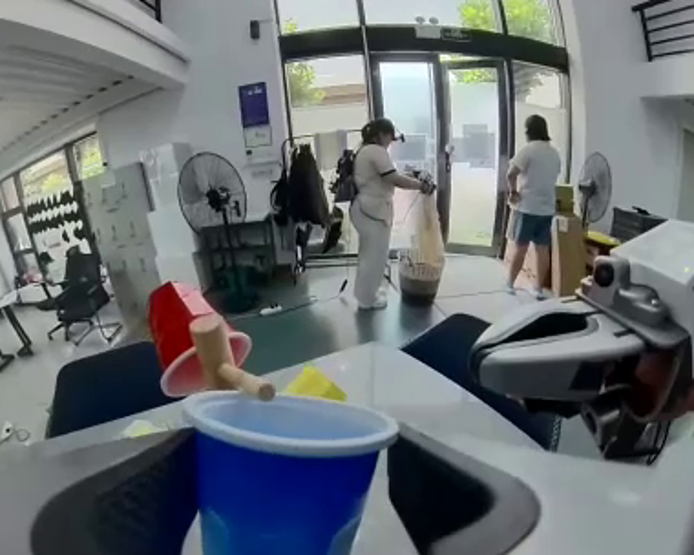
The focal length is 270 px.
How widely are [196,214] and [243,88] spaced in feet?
4.89

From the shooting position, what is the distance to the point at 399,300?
8.618 ft

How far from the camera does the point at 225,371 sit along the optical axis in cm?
14.8

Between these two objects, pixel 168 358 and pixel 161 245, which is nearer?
pixel 168 358

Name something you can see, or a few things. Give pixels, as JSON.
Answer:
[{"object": "wooden peg", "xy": [231, 369]}, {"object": "red cup", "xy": [183, 331]}, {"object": "blue cup", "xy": [278, 510]}]

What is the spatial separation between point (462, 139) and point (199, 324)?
148.73 inches

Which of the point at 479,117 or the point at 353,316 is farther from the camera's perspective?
the point at 479,117

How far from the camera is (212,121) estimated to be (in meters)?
2.61

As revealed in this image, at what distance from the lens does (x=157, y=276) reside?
273.3 cm

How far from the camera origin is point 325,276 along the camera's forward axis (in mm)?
3202

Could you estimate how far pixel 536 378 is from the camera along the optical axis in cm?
14.0

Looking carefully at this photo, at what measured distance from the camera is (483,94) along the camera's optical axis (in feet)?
9.71

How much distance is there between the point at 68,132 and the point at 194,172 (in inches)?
90.63

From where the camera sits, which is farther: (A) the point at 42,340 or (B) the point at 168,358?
(A) the point at 42,340

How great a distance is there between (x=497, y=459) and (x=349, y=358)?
372 mm

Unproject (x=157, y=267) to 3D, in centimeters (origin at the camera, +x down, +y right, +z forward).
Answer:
(-14.1, -210.5, 264.3)

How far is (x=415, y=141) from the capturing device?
318.0 cm

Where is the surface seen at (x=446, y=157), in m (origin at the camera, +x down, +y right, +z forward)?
(-1.444, 1.231, 3.232)
